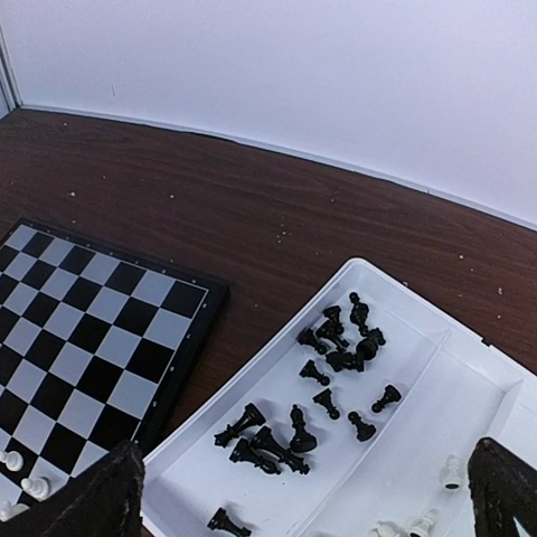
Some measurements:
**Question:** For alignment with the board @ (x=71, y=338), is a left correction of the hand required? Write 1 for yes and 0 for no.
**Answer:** 1

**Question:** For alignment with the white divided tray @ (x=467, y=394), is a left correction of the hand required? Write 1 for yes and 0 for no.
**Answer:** 0

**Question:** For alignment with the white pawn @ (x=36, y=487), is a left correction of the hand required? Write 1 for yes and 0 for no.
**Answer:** 1

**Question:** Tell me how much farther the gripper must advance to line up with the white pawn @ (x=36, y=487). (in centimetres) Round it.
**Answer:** Around 5 cm forward.

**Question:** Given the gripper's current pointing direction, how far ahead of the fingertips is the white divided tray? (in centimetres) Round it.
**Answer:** 16 cm from the fingertips.

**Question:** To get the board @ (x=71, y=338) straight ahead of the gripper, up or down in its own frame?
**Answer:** Shift down.

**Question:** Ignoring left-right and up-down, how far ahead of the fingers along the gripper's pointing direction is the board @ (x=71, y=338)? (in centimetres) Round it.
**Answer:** Approximately 17 cm.

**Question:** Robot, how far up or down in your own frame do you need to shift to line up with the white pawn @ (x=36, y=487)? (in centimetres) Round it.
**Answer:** The white pawn @ (x=36, y=487) is 14 cm down.

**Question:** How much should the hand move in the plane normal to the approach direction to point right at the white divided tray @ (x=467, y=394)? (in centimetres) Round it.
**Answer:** Shift 14 cm right and 13 cm down.

